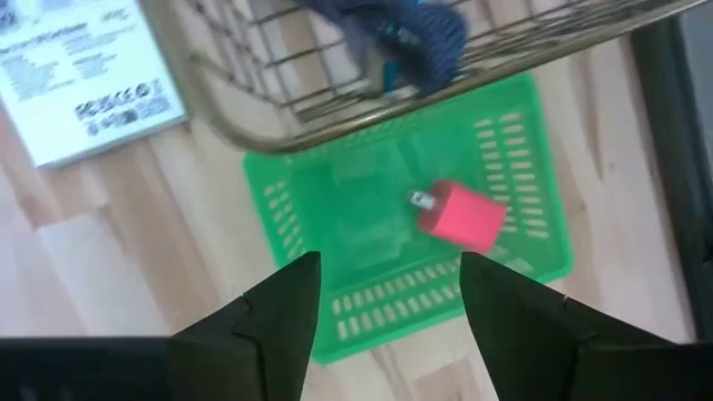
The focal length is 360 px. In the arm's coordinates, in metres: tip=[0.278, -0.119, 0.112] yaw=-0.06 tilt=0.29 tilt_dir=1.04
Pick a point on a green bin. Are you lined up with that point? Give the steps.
Green bin: at (335, 212)
Spot straight below the gripper: (350, 214)
Offset right in the image ≈ -0.009 m
Offset up in the image ≈ 0.002 m
Image right, in the arm's axes = (cos(yaw), sin(yaw)) = (cos(-0.06), sin(-0.06)) = (0.998, -0.060)
Image up, in the arm's axes = (-sin(yaw), cos(yaw)) = (0.060, 0.998)
Move = offset right * image right + offset up * image up = -0.009 * (0.998, -0.060) + 0.002 * (0.060, 0.998) = (-0.009, 0.003) m
Target = tip + move = (0.278, -0.119) + (-0.009, 0.003) = (0.269, -0.116) m
Distance to move = sqrt((-0.009)^2 + 0.003^2) = 0.009 m
Lined up (within 0.02 m)? 0.009 < 0.02, so yes
